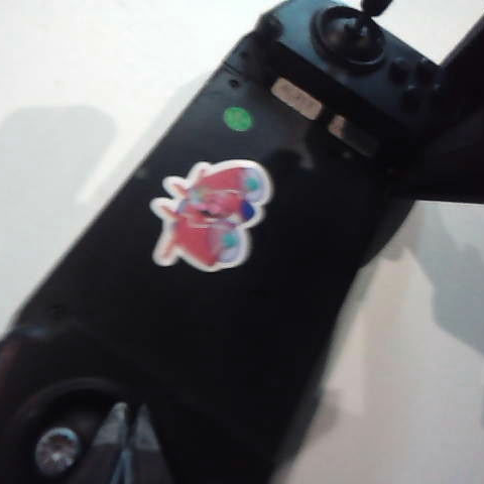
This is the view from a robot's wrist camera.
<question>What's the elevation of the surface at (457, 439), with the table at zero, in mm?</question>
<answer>0 mm.</answer>
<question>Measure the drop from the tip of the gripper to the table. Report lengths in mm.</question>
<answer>57 mm.</answer>
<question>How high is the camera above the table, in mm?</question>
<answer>157 mm.</answer>
